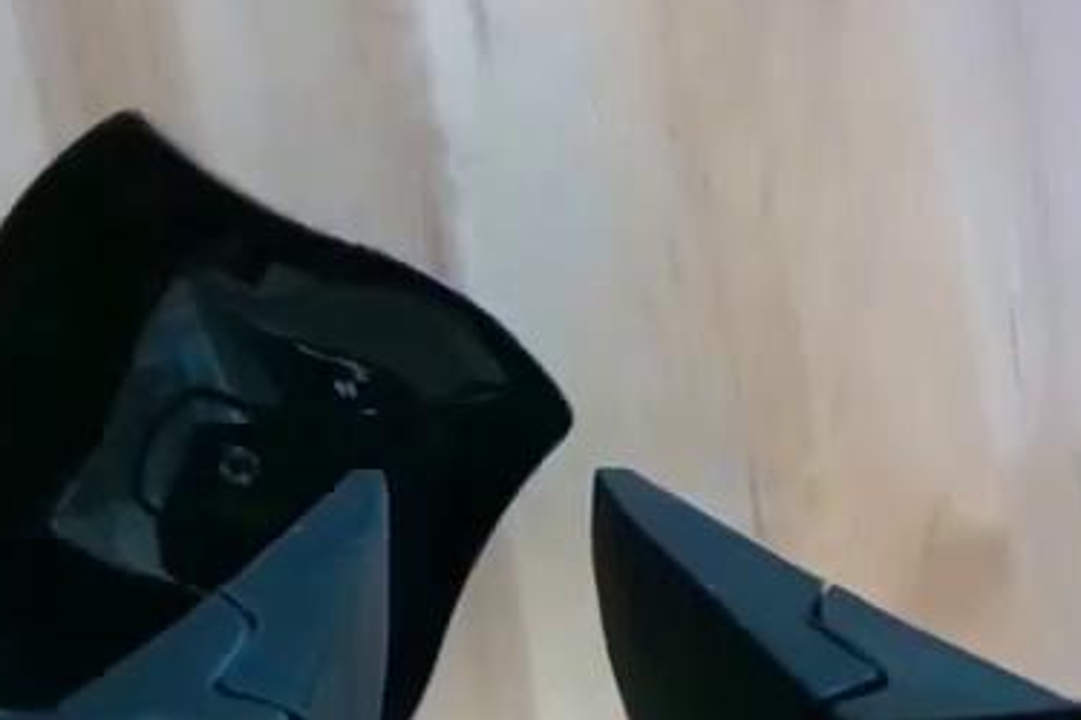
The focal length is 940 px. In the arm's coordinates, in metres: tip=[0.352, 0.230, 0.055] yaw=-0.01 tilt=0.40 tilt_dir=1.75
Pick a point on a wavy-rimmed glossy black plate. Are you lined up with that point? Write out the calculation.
Wavy-rimmed glossy black plate: at (183, 465)
Where the gripper would land: (509, 472)
Error right in the image ~ -0.059 m
Error up in the image ~ 0.000 m
Image right, in the arm's axes = (cos(yaw), sin(yaw)) = (cos(-0.01), sin(-0.01)) = (1.000, -0.010)
Image up, in the arm's axes = (-sin(yaw), cos(yaw)) = (0.010, 1.000)
Move = error right * image right + error up * image up = -0.059 * (1.000, -0.010) + 0.000 * (0.010, 1.000) = (-0.059, 0.001) m
Goal = tip + move = (0.352, 0.230) + (-0.059, 0.001) = (0.293, 0.231) m
Distance to move = sqrt((-0.059)**2 + 0.001**2) = 0.059 m
Lined up (within 0.02 m)? 0.059 >= 0.02, so no
